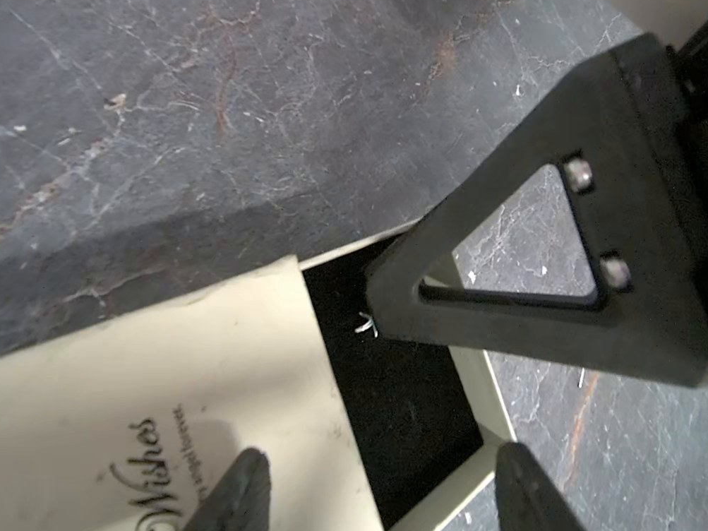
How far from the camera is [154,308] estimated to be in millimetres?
100

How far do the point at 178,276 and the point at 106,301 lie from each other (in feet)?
0.061

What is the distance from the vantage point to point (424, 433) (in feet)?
0.490

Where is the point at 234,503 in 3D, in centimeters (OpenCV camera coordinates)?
(-1.9, 3.6, 8.4)

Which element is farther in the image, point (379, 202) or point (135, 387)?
point (379, 202)

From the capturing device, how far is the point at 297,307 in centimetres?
11.6

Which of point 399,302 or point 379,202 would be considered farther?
point 379,202

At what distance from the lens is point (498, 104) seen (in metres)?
0.239

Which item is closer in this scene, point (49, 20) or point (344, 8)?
point (49, 20)

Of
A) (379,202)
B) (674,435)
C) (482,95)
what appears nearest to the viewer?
(379,202)

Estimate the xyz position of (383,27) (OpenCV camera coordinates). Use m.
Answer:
(0.014, -0.099, 0.201)

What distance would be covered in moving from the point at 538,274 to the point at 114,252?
18.4cm

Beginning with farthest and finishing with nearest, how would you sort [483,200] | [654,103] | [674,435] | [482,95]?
1. [674,435]
2. [482,95]
3. [483,200]
4. [654,103]

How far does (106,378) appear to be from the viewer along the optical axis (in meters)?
0.093

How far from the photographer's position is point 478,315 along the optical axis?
12.5 cm

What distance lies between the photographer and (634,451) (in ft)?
0.812

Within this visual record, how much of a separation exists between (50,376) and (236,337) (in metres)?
0.034

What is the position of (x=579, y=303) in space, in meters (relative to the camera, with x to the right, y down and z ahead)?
(0.057, 0.008, 0.117)

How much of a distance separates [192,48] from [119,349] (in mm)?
98

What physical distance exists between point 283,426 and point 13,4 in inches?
4.87

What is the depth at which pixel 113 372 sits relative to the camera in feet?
0.308

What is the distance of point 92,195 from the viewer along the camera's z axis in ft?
0.420

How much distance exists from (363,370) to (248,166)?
7.0cm
